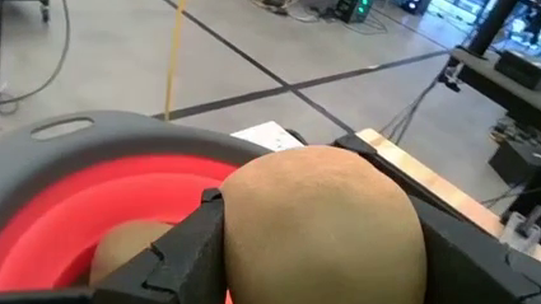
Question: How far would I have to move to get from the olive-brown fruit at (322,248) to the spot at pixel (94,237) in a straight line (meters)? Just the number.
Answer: 0.18

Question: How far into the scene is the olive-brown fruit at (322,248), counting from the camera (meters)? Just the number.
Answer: 0.07

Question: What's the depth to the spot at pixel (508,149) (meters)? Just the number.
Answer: 2.86

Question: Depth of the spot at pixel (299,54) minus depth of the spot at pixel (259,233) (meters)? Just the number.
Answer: 3.38

